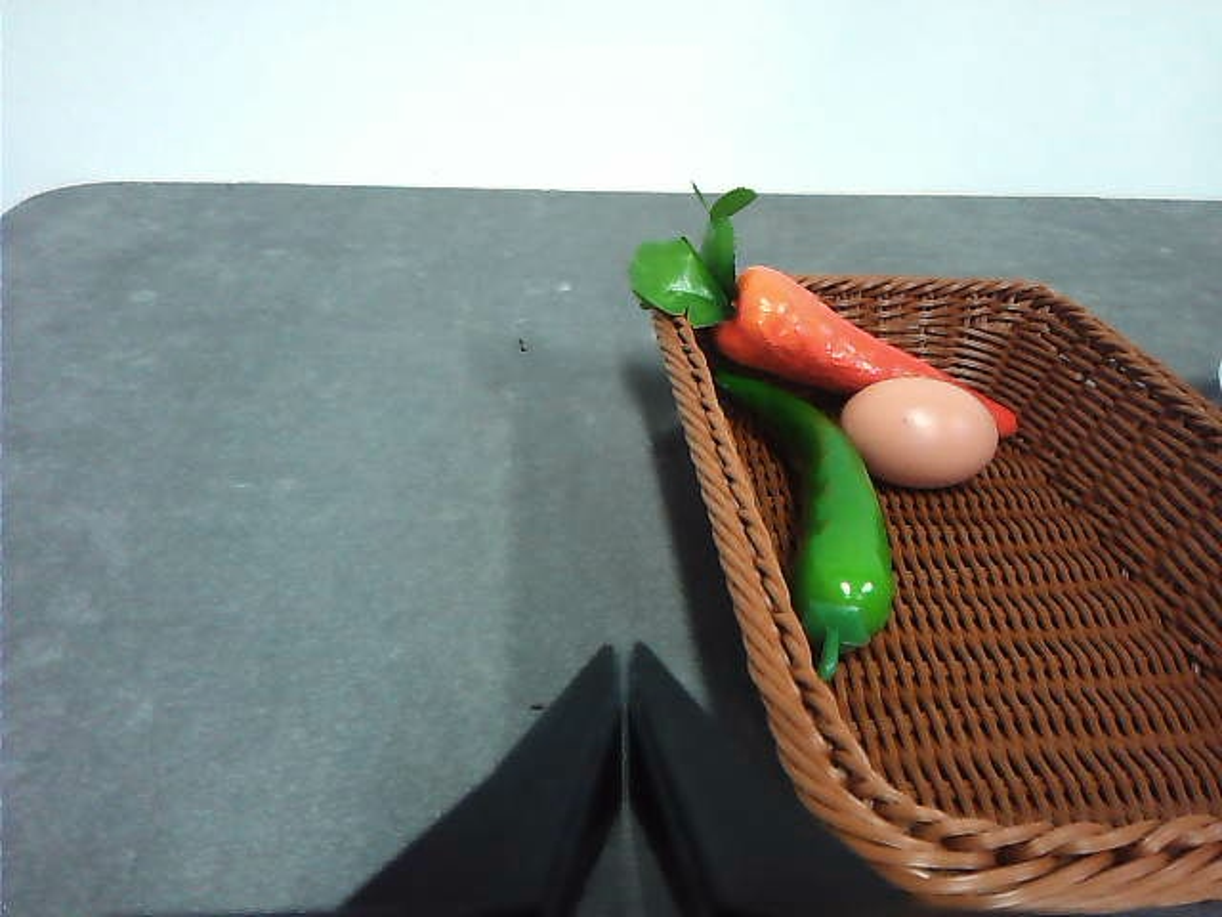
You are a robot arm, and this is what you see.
[request] Left or right: which way does the green vegetable near <676, 277> travel to reach the pinkish-brown egg near <923, 430> in this shot?
[reply] right
[request] Which side of the image should the green pepper near <842, 581> move toward to become horizontally centred?
[reply] left
[request] Assuming the green vegetable near <676, 277> stays put, should the green pepper near <842, 581> be carried down or up in the picture to reach it?
[reply] up
[request] can you tell me if the green pepper near <842, 581> is down or up from the red-orange carrot near <783, 329> in the picture?
[reply] down
[request] Is the pinkish-brown egg near <923, 430> too wide for the robot's fingers, which open to 36 mm? (Y/N)
[reply] Y
